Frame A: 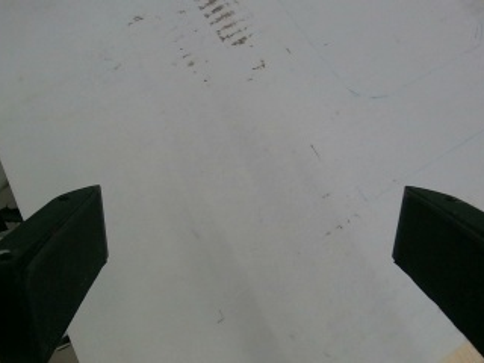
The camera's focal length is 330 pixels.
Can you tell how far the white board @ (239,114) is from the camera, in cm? 29.1
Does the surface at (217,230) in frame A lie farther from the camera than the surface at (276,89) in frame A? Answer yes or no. no
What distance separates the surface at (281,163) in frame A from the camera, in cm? 28.1
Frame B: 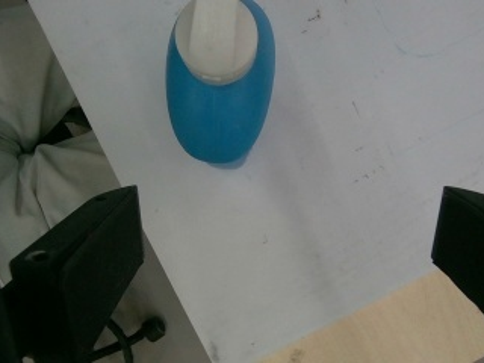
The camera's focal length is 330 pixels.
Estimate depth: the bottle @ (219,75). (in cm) 13.5
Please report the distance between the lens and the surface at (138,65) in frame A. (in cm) 29.6
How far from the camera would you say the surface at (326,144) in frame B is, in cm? 31.7
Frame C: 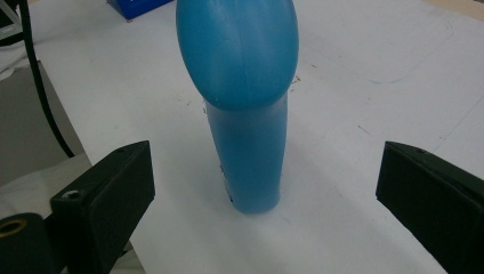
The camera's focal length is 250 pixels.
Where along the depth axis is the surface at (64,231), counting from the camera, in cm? 6.0
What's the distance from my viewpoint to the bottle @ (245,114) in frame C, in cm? 10.0
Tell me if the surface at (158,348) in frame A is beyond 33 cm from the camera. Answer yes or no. no
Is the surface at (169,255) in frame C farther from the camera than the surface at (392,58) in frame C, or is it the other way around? surface at (392,58) in frame C
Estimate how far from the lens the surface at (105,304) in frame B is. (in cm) 7.7
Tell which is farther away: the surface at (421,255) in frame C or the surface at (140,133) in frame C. surface at (140,133) in frame C
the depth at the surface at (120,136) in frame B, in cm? 31.9
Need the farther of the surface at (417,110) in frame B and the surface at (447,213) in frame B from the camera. surface at (417,110) in frame B
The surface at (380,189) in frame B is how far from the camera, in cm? 31.8
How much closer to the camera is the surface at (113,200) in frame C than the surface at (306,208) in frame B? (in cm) 25.0
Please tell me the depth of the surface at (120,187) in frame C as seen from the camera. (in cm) 7.2
